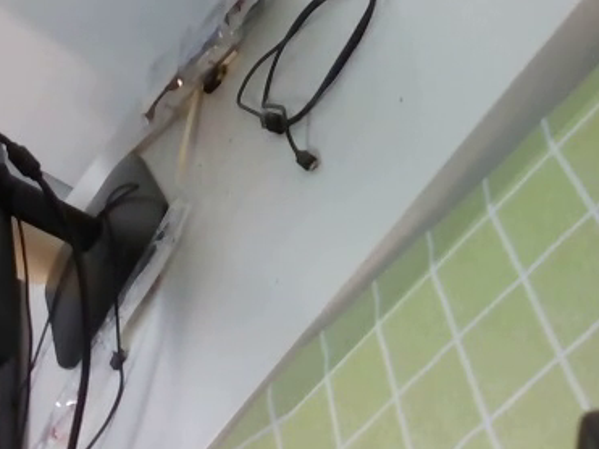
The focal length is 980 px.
Q1. If I'm looking through this camera, how far away is the spot at [477, 377] in centimetres?
A1. 40.5 cm.

Q2. Camera-to-spot at pixel [480, 401] range in centimetres?
A2. 39.5 cm.

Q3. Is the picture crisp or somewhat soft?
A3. The picture is somewhat soft, with fine details looking a little blurred.

Q4. distance from camera to the spot at pixel [267, 377] in centimetres?
A4. 56.0 cm.

Q5. how far apart the spot at [477, 377] and the spot at pixel [107, 406]
I need it in centimetres.
A5. 40.3 cm.

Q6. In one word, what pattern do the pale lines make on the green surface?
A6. Grid

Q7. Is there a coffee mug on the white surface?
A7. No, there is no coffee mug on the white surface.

